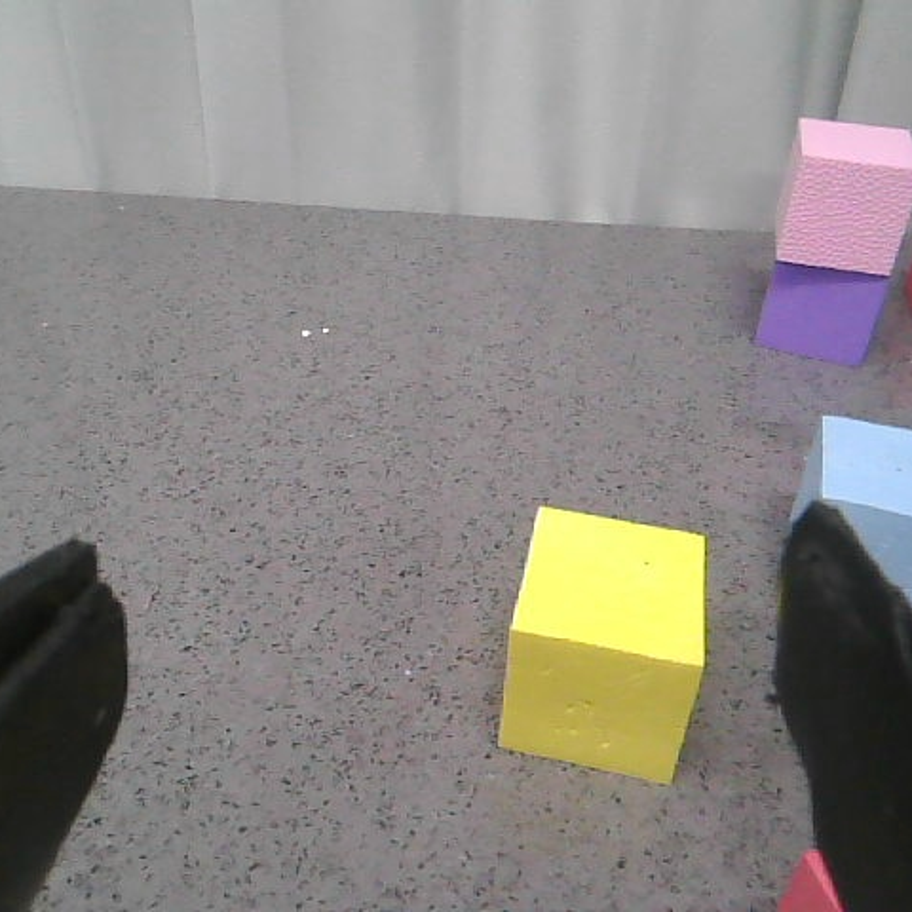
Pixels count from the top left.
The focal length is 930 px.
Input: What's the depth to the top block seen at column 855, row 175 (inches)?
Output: The top block seen at column 855, row 175 appears at a camera distance of 18.9 inches.
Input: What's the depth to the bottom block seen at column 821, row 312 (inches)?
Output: The bottom block seen at column 821, row 312 appears at a camera distance of 20.9 inches.
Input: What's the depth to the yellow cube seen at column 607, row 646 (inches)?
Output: The yellow cube seen at column 607, row 646 appears at a camera distance of 11.3 inches.
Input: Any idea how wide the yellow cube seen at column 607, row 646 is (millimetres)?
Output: The span of the yellow cube seen at column 607, row 646 from edge to edge is 59 millimetres.
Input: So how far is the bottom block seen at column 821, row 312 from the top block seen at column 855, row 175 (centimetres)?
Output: The direct distance between the bottom block seen at column 821, row 312 and the top block seen at column 855, row 175 works out to 8.2 centimetres.
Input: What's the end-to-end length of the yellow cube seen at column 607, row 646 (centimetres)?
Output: Judging from the image, the yellow cube seen at column 607, row 646 is about 8.3 centimetres long.
